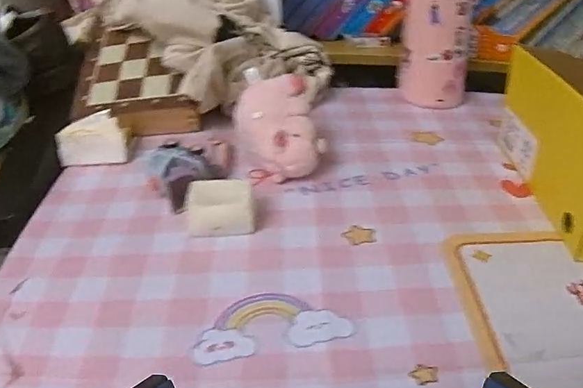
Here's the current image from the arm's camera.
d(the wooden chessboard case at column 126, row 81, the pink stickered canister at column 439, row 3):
368 millimetres
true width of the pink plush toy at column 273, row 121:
68 millimetres
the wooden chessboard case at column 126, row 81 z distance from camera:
528 millimetres
